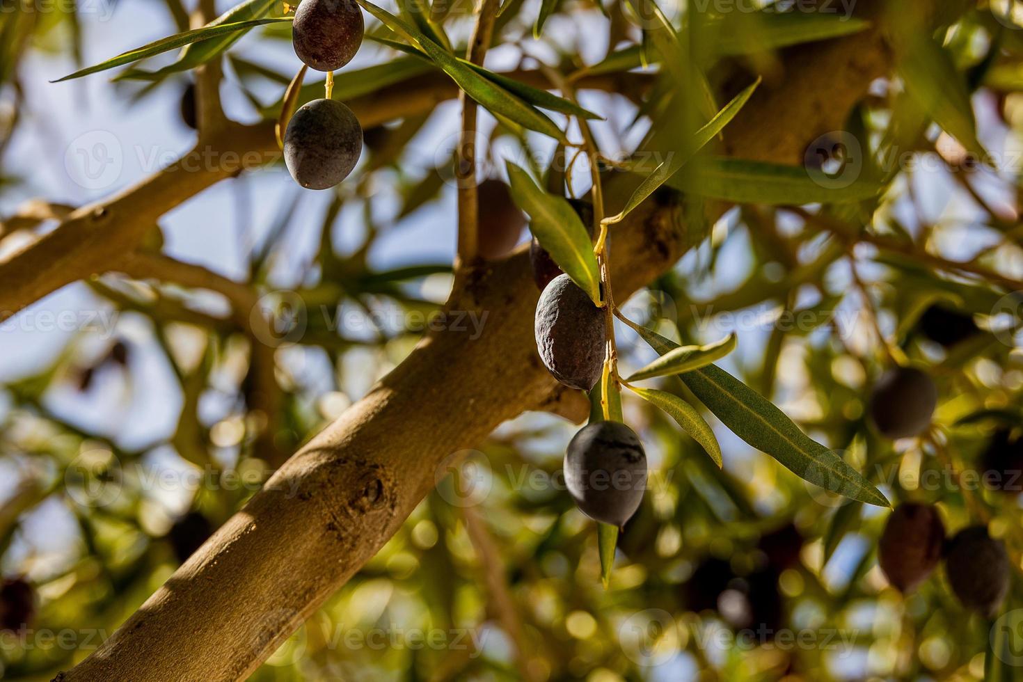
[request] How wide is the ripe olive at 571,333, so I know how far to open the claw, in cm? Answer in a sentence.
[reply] It measures about 1.3 centimetres.
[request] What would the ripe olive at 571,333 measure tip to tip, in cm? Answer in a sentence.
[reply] That's around 2.1 centimetres.
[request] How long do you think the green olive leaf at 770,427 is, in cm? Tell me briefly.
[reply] Somewhere around 6.2 centimetres.
